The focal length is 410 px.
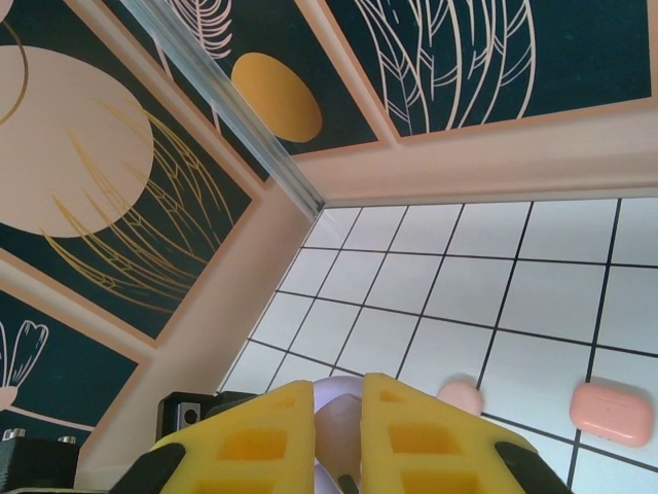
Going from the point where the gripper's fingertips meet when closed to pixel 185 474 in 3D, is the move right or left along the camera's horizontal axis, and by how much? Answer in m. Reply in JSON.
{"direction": "left", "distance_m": 0.022}

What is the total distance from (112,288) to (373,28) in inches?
20.45

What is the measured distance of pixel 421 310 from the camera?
1.807 ft

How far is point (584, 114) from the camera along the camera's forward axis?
464 mm

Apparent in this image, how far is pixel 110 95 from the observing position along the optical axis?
0.596 metres

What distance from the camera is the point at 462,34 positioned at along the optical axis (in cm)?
45.3

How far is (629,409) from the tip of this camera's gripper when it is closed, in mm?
374

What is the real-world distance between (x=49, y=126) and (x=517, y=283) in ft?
2.121

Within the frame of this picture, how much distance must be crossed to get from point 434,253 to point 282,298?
284 millimetres

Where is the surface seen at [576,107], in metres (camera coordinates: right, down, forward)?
(0.284, -0.165, 0.462)

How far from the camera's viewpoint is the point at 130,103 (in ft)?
2.024

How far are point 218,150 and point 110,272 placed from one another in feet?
0.908

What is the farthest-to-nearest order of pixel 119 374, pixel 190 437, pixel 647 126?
1. pixel 119 374
2. pixel 647 126
3. pixel 190 437

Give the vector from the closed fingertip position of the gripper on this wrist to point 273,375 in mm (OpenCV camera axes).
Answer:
(-86, 156, 532)

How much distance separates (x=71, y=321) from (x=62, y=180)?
19.9 cm

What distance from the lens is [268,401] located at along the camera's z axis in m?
0.078

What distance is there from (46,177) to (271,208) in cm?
38.6

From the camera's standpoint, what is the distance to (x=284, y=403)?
78 millimetres

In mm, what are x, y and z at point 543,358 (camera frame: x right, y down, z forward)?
(227, 114, 427)

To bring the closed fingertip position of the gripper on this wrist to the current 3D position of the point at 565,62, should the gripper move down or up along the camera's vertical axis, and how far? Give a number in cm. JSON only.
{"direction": "up", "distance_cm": 23.5}

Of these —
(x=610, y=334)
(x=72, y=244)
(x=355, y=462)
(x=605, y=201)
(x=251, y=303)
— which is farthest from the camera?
(x=251, y=303)

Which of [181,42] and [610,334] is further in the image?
[181,42]

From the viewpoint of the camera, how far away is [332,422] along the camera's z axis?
0.094m

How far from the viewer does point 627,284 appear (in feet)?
1.397

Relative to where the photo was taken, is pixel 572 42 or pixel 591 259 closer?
pixel 572 42

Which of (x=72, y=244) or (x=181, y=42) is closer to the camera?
(x=72, y=244)

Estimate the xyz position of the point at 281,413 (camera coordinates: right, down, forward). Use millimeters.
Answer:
(-9, 29, 74)
